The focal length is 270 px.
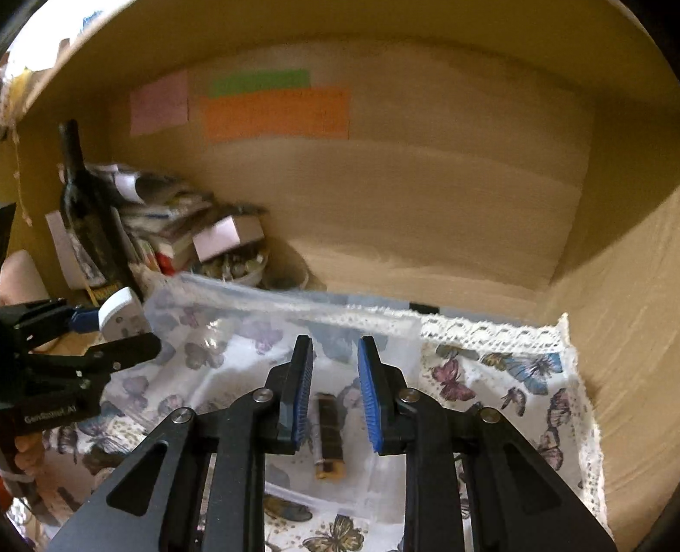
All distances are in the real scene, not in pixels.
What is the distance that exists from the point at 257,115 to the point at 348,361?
31.5 centimetres

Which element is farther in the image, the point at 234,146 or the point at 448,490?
the point at 234,146

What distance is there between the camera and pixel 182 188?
1.117 feet

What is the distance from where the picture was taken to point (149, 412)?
0.612 ft

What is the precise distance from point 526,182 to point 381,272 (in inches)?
9.24

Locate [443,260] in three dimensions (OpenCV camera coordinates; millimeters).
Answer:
(138, -21, 340)

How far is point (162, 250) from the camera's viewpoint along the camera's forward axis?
29.4cm

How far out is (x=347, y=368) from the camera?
0.859 feet

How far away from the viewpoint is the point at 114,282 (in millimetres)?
259

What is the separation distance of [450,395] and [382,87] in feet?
1.099

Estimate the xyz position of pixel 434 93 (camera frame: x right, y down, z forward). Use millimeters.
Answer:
(106, -201, 230)

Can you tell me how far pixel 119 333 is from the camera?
0.436 ft

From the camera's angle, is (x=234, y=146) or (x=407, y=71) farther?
(x=234, y=146)

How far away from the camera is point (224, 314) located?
0.310 m

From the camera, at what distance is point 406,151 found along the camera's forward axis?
27.7cm

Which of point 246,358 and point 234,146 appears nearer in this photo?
point 246,358

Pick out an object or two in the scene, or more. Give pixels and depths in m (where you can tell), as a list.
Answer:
- small black-and-gold battery (329,434): 0.190 m
- dark bottle (86,219)
- butterfly cloth (512,383): 0.238 m

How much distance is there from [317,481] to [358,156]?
330 mm
